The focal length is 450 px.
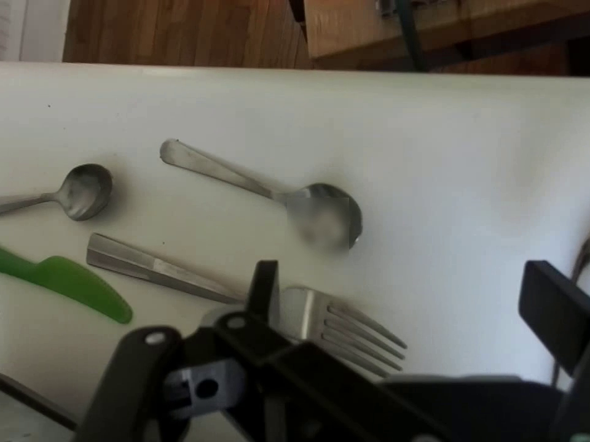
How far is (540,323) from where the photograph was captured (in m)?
0.144

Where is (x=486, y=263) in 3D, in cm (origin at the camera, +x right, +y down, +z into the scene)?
(8.1, 1.8, 18.6)

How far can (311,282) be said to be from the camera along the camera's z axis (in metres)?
0.221

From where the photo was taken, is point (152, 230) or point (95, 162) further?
point (95, 162)

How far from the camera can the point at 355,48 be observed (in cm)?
29.8

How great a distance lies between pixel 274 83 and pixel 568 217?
5.93 inches

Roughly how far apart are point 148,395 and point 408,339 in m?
0.137

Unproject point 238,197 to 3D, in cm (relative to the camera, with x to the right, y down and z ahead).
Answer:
(-3.0, -1.3, 24.1)

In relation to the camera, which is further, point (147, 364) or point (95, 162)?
point (95, 162)

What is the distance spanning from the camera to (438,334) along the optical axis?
0.194 m

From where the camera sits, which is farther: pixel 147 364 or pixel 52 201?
pixel 52 201

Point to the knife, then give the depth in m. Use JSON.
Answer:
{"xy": [41, 273], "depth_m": 0.300}

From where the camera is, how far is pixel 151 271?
0.262 meters

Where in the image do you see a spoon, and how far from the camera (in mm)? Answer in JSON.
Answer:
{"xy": [323, 208], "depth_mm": 211}

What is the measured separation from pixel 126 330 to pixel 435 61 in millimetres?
277

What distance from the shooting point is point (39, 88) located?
0.309 m

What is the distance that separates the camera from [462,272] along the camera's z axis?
19.0 cm

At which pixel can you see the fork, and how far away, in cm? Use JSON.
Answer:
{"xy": [297, 310], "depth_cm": 22.2}

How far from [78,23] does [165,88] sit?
1.753 metres

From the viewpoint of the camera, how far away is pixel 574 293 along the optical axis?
127 mm
